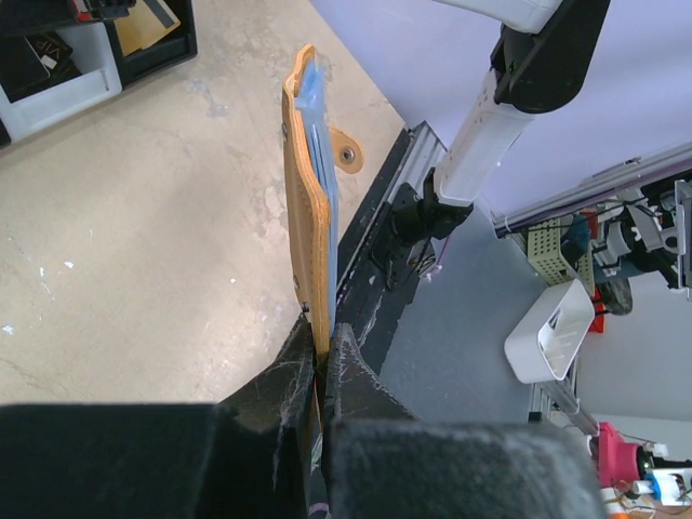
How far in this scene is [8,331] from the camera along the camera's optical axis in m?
0.343

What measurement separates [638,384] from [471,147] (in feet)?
8.511

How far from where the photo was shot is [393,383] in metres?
0.616

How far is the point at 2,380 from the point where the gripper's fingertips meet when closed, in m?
0.335

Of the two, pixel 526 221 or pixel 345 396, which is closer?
pixel 345 396

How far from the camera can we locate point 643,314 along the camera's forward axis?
270.5cm

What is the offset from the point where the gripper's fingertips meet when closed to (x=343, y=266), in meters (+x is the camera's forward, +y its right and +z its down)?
(0.478, -0.004, -0.020)

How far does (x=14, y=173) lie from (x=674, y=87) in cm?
90.9

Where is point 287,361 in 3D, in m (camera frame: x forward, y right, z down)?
(0.105, -0.016, 0.024)

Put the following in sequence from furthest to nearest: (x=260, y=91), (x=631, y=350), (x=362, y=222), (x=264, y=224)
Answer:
(x=631, y=350) → (x=362, y=222) → (x=260, y=91) → (x=264, y=224)

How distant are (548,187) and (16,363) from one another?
3.040 ft

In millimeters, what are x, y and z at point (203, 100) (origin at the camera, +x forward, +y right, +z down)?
(538, -190, -210)

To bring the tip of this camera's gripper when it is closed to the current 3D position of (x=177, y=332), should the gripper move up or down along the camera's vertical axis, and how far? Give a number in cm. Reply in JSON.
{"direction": "down", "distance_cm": 4.7}

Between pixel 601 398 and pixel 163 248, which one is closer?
pixel 163 248

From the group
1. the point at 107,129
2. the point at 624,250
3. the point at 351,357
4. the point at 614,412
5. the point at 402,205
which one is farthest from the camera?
the point at 614,412

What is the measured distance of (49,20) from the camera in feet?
1.071

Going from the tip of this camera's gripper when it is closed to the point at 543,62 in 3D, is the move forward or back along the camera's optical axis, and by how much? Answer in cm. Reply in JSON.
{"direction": "forward", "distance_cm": 21.3}

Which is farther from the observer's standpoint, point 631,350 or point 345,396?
point 631,350

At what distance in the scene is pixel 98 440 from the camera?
3.1cm

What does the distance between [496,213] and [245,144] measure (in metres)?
0.647

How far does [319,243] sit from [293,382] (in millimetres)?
33

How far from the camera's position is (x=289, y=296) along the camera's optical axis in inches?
21.46

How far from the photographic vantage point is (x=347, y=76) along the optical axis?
0.766 m

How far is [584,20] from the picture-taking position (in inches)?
12.82

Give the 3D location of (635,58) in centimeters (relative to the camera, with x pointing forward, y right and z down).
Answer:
(67.0, 45.7, -32.9)

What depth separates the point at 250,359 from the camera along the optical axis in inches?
19.05

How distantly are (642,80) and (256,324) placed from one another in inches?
28.67
